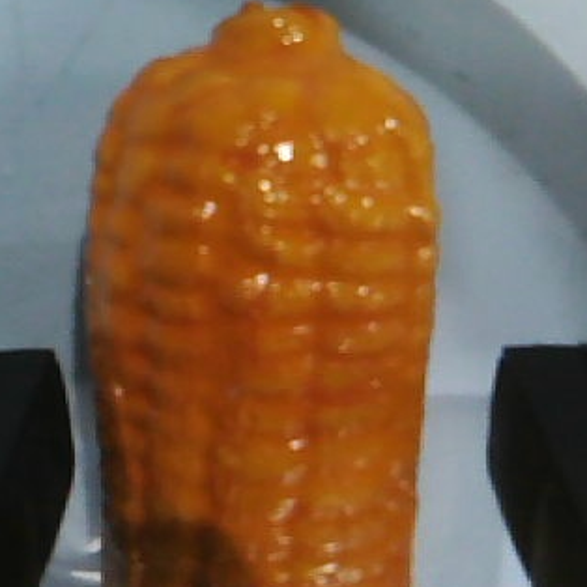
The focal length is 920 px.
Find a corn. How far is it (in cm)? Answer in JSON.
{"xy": [260, 255], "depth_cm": 10.0}
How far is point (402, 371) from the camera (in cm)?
10.7
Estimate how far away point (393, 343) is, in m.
0.105
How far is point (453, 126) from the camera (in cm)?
13.9
